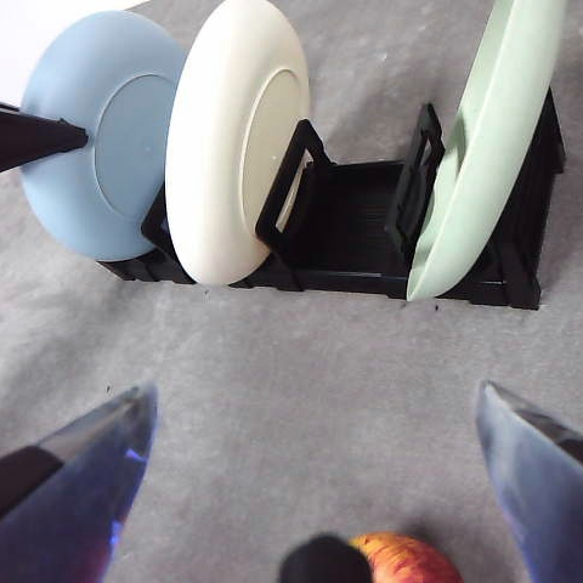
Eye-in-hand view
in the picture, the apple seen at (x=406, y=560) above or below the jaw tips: below
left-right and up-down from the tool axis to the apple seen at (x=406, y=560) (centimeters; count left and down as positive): (-4.0, 13.0)
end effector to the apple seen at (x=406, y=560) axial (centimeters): 7.1
